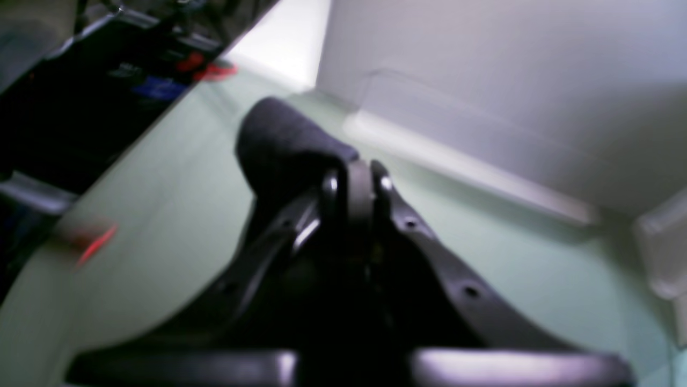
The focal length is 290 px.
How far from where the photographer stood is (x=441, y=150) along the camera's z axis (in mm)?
608

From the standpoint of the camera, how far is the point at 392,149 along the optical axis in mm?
581

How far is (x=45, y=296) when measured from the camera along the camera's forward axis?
1.050ft

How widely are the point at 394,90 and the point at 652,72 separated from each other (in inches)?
15.37

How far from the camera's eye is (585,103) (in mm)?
483

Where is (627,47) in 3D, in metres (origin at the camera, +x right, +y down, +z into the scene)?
(0.399, -0.215, 0.410)

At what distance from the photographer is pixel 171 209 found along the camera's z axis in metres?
0.410

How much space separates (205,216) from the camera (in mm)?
416

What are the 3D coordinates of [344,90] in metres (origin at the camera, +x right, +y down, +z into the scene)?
(-0.010, -0.219, 0.603)

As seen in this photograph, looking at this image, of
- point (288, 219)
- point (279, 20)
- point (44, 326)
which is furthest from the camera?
point (279, 20)

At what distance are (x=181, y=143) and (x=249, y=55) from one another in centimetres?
28.5

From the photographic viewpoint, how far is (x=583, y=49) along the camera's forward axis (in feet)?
1.406

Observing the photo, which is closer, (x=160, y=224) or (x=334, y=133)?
(x=160, y=224)

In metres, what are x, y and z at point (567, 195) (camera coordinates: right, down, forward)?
(0.463, -0.002, 0.616)

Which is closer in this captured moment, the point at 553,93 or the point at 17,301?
the point at 17,301

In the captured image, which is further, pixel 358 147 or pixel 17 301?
pixel 358 147

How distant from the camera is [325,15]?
0.508 m

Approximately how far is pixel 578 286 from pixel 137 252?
0.670 meters

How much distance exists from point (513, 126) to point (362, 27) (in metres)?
0.330

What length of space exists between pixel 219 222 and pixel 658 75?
68.1 centimetres

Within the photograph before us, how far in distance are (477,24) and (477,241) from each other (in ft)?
1.128

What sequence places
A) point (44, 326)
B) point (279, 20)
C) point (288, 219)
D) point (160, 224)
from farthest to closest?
point (279, 20) → point (160, 224) → point (44, 326) → point (288, 219)

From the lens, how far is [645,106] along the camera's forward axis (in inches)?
18.05
